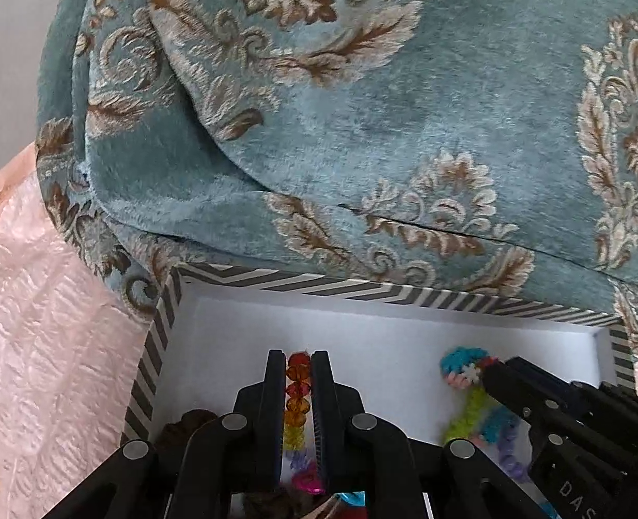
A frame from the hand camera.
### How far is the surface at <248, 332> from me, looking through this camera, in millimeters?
164

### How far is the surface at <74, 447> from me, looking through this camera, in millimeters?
107

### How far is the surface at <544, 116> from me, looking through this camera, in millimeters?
148

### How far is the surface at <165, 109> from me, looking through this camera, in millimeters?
157

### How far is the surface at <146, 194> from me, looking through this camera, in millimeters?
180

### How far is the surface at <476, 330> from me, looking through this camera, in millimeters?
182

